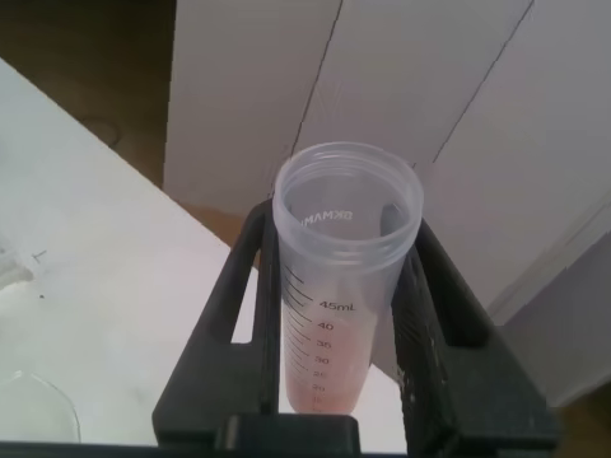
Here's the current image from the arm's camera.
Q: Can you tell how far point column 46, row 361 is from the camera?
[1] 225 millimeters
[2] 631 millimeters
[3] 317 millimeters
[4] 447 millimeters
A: 3
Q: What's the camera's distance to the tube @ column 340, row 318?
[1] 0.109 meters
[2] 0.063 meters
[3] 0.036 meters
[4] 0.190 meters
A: 1
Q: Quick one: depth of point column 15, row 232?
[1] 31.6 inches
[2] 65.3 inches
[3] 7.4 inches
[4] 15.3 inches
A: 4
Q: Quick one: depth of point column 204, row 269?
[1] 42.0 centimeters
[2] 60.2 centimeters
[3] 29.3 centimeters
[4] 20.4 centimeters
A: 1
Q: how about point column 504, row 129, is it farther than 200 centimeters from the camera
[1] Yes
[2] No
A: 2
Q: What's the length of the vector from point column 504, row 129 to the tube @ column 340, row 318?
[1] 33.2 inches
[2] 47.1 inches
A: 1
